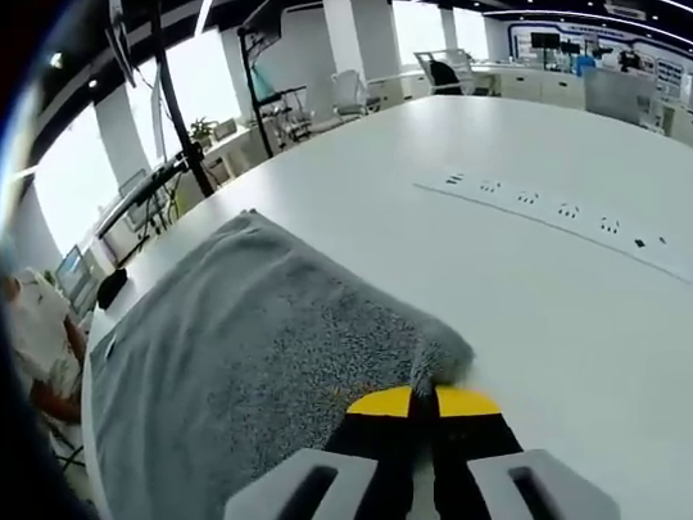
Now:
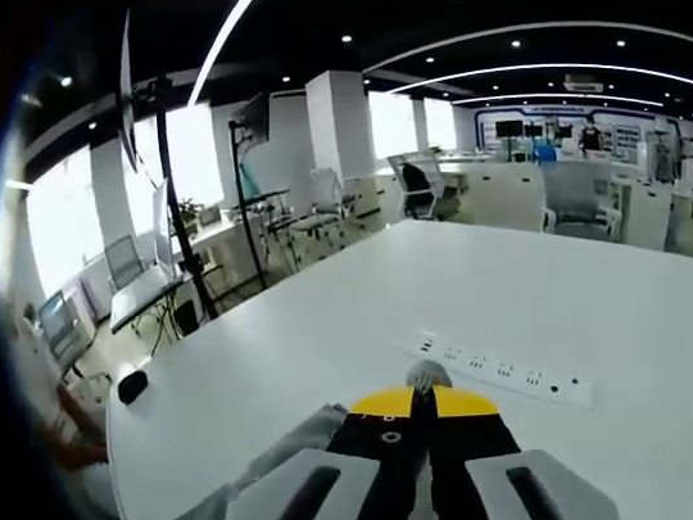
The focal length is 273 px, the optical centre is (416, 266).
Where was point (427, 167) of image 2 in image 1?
[457, 64]
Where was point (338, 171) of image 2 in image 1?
[360, 73]
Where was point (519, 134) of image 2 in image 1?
[555, 47]
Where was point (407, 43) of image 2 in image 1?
out of view
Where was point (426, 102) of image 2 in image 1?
[455, 11]
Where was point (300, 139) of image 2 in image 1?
[320, 48]
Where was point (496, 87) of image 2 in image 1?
[530, 1]
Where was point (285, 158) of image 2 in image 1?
[304, 68]
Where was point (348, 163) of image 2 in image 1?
[372, 69]
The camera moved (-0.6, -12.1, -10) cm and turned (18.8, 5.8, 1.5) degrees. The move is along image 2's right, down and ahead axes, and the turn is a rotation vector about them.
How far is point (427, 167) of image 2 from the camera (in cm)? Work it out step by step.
Same point in image 1: (457, 64)
Lens distortion: too large to triangulate
Depth by eye ≈ 261.5 cm
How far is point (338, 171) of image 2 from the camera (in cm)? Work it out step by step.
Same point in image 1: (360, 73)
Lens distortion: too large to triangulate
Depth by eye ≈ 398.4 cm
